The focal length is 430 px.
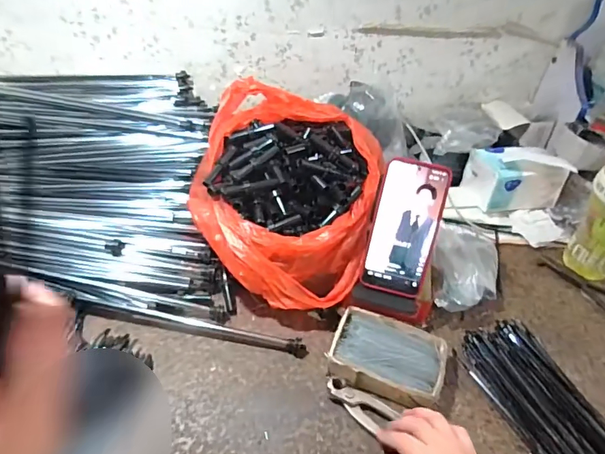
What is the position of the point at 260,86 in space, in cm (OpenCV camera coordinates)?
(-6.0, -20.2, 63.0)

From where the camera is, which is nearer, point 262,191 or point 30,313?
point 30,313

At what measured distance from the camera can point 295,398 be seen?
495 mm

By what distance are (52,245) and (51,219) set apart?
0.042 metres

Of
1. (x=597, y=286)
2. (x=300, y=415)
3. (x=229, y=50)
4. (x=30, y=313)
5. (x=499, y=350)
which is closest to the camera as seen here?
(x=30, y=313)

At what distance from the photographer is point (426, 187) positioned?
1.692 feet

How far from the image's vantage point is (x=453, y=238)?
607 mm

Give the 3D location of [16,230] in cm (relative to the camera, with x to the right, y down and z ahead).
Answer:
(-36.2, 0.5, 56.2)

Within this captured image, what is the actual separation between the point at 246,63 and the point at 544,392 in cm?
67.1

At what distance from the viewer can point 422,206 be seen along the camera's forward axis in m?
0.519

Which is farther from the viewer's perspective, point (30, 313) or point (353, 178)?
point (353, 178)

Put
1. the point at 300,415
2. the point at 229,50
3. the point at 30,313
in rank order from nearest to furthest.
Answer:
the point at 30,313, the point at 300,415, the point at 229,50

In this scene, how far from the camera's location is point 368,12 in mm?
736

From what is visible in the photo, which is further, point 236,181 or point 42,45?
point 42,45

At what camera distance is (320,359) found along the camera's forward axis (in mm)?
538

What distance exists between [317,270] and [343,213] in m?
0.078

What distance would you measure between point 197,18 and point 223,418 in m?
0.602

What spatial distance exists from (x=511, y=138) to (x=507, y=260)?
30.1 cm

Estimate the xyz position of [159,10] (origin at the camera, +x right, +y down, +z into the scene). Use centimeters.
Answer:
(-22.8, -34.4, 69.8)

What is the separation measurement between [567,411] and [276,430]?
33.7 centimetres

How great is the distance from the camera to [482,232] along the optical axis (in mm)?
737

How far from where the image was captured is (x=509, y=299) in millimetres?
639

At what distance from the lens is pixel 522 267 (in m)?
0.692
